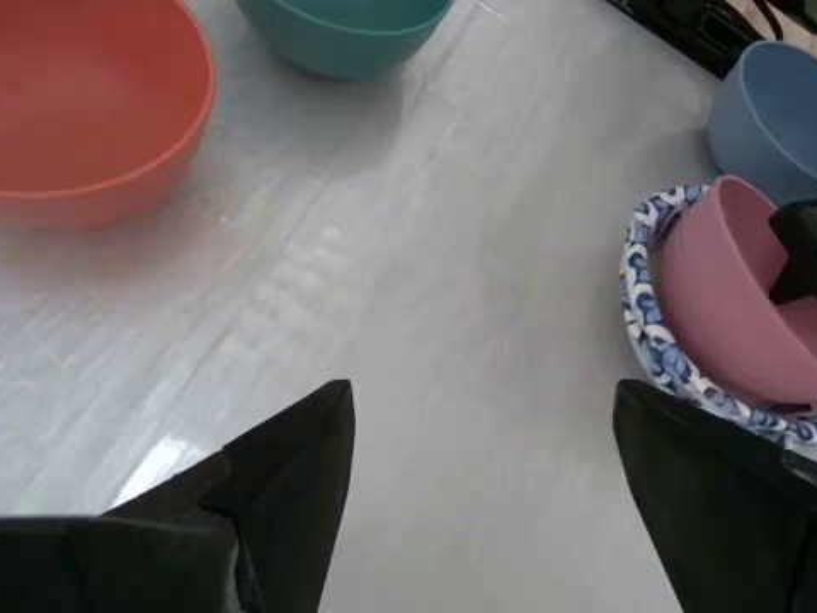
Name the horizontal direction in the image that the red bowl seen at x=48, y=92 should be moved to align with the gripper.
right
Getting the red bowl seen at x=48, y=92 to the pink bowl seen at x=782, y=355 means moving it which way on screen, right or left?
right
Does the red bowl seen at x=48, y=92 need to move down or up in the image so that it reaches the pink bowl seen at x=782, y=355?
down
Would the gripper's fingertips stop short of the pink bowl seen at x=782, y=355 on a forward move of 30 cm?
no
